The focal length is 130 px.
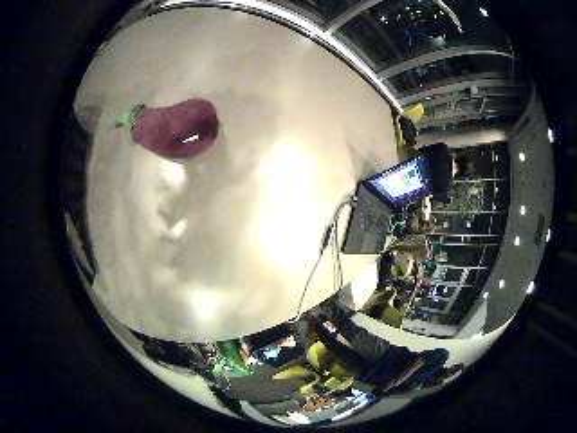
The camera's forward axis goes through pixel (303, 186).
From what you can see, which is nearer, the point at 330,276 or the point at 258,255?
the point at 258,255

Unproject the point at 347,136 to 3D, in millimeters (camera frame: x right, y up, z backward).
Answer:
(142, 156, -445)

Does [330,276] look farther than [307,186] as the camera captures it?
Yes

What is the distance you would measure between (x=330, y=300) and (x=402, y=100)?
376.5 cm

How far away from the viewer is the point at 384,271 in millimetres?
1898

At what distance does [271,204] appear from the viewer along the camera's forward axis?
0.903ft

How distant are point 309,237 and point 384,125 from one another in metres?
0.76

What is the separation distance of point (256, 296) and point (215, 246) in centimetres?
15.5

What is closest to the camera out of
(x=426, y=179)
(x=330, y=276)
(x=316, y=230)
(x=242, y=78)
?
(x=242, y=78)

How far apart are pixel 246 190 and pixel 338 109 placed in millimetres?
391

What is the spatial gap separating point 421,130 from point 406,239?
171.07 inches

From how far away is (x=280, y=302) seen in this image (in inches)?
10.47

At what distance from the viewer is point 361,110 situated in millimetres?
529

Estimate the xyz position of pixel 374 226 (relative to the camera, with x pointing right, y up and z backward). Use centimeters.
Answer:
(28.5, -18.8, -51.4)

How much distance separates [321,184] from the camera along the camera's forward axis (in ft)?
1.19

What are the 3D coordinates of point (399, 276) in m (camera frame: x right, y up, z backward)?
(1.941, -1.986, -2.063)

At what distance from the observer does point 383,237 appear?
0.58 metres

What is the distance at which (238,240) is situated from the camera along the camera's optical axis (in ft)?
0.75

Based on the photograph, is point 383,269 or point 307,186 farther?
point 383,269

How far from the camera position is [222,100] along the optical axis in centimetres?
21.6

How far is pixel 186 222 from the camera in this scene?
0.577 feet

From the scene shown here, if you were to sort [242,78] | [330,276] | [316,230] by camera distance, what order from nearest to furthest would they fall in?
[242,78]
[316,230]
[330,276]

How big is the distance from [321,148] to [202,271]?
15.62 inches
